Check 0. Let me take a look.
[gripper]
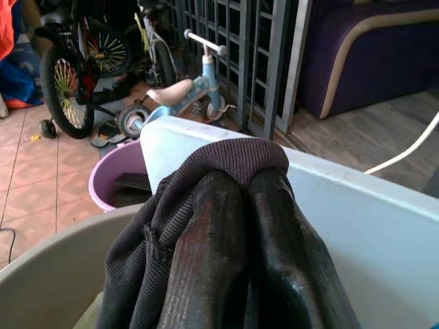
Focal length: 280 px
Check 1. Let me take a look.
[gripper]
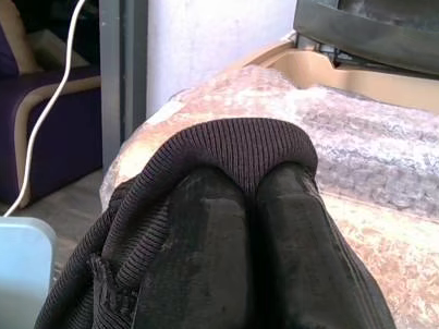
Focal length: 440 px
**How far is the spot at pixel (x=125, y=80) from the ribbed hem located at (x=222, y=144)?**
86.9 centimetres

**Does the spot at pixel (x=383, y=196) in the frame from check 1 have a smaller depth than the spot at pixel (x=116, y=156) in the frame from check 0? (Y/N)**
Y

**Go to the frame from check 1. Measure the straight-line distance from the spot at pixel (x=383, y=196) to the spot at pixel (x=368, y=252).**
4.1 centimetres

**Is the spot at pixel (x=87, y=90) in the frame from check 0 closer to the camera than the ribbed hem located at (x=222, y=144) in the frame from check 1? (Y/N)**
N

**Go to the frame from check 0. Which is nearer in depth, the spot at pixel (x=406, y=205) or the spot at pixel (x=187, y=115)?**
the spot at pixel (x=406, y=205)

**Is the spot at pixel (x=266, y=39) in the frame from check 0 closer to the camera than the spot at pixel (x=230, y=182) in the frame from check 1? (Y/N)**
N

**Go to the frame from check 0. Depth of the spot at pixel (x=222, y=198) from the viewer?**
7.0 centimetres

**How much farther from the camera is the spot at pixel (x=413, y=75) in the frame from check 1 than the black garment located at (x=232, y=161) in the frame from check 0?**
49.8 centimetres

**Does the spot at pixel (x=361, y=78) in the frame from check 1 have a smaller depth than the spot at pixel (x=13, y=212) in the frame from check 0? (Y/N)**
Y

